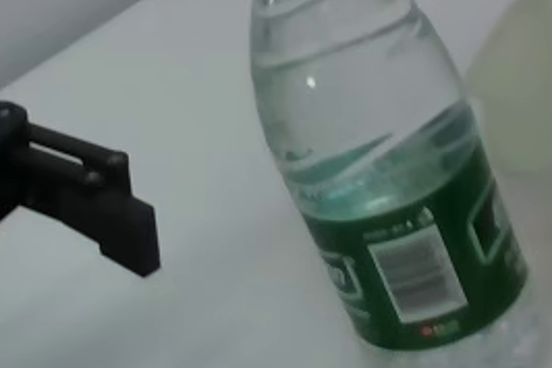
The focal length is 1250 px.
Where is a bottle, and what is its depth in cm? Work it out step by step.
Location: (399, 213)
Opposite edges: (279, 169), (466, 94)
Size in the image = sqrt((466 - 279)^2 + (169 - 94)^2) = 201 px
Actual size: about 5.8 cm
Distance = focal length * actual size / size in the image = 1250 * 5.8 / 201 = 36.1 cm
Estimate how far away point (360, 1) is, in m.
0.35
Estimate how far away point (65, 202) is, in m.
0.33
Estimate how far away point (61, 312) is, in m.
0.57
